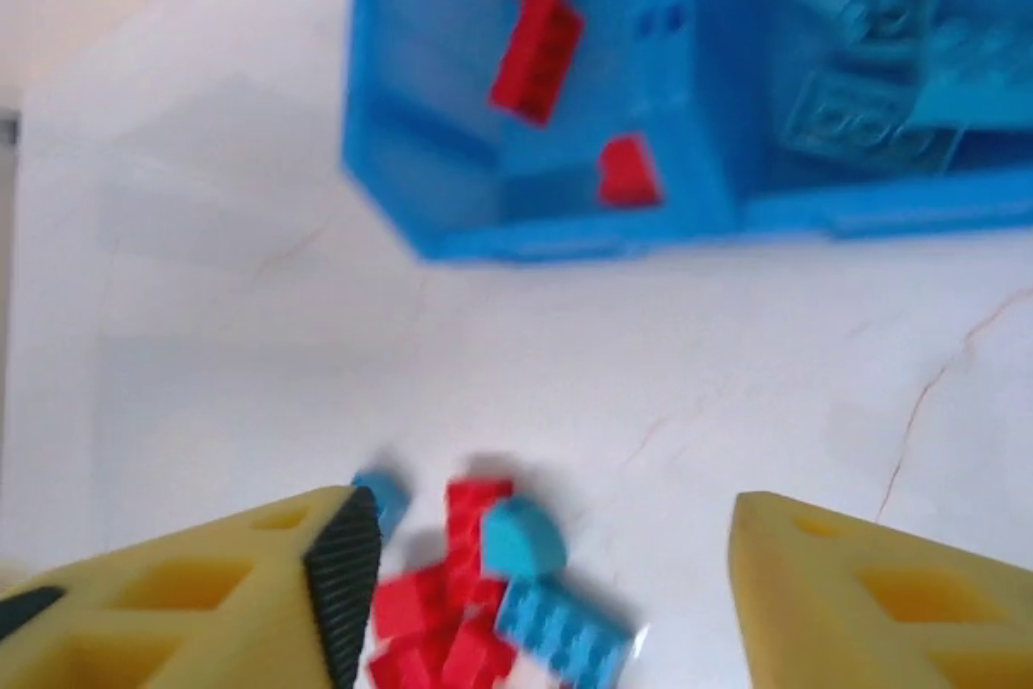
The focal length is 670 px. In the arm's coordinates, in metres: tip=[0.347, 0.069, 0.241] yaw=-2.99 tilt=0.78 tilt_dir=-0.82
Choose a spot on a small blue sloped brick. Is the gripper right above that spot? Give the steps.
Small blue sloped brick: pixel (548, 621)
Going straight down, the gripper lands at: (809, 428)
Gap right in the picture ≈ -0.119 m
Gap up in the picture ≈ -0.093 m
Picture right, in the arm's axes = (cos(yaw), sin(yaw)) = (cos(-2.99), sin(-2.99)) = (-0.989, -0.151)
Picture up, in the arm's axes = (-sin(yaw), cos(yaw)) = (0.151, -0.989)
Move = gap right × picture right + gap up × picture up = -0.119 × (-0.989, -0.151) + (-0.093) × (0.151, -0.989) = (0.104, 0.110) m
New position = tip + move = (0.347, 0.069) + (0.104, 0.110) = (0.451, 0.179) m
Length of the move = √(0.104² + 0.110²) = 0.151 m
Lined up (within 0.02 m)? 0.151 ≥ 0.02, so no
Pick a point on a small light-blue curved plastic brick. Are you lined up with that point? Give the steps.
Small light-blue curved plastic brick: pixel (520, 536)
Going straight down, the gripper lands at: (809, 428)
Gap right in the picture ≈ -0.129 m
Gap up in the picture ≈ -0.053 m
Picture right, in the arm's axes = (cos(yaw), sin(yaw)) = (cos(-2.99), sin(-2.99)) = (-0.989, -0.151)
Picture up, in the arm's axes = (-sin(yaw), cos(yaw)) = (0.151, -0.989)
Move = gap right × picture right + gap up × picture up = -0.129 × (-0.989, -0.151) + (-0.053) × (0.151, -0.989) = (0.120, 0.072) m
New position = tip + move = (0.347, 0.069) + (0.120, 0.072) = (0.467, 0.141) m
Length of the move = √(0.120² + 0.072²) = 0.140 m
Lined up (within 0.02 m)? 0.140 ≥ 0.02, so no
